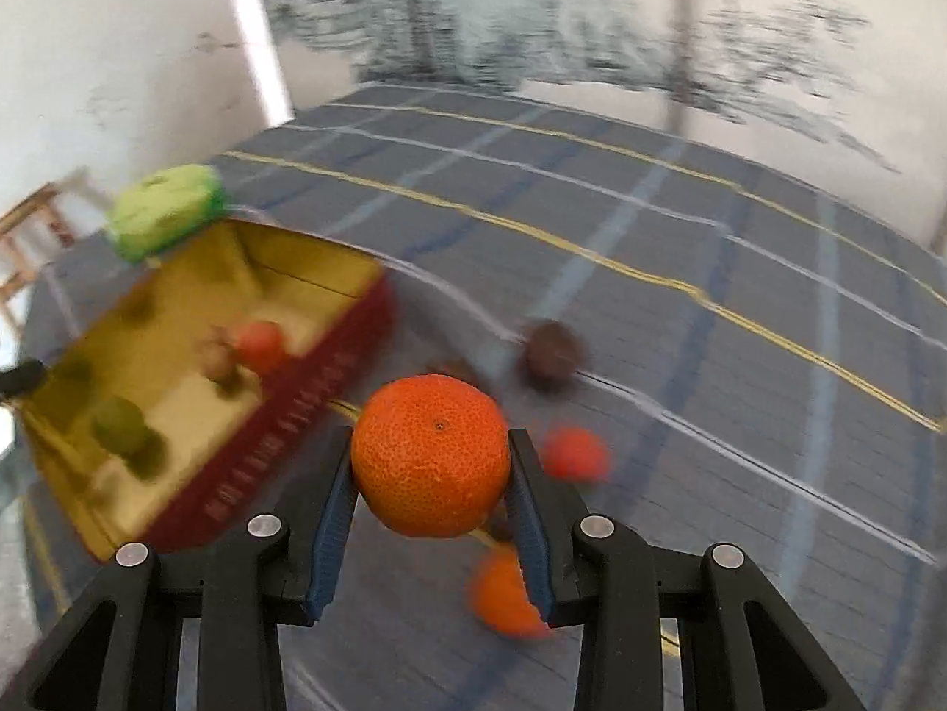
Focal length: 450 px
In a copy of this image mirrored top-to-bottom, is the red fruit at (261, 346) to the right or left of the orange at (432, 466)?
Left.
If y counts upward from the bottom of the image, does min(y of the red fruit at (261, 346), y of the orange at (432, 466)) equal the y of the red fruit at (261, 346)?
No.
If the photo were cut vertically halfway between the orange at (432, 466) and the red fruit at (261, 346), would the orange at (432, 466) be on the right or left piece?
Right.
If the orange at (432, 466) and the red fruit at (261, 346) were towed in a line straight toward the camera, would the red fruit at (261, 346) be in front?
No.
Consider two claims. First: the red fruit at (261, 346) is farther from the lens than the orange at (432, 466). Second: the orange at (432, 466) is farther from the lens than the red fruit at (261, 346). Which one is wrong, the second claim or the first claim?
The second claim.
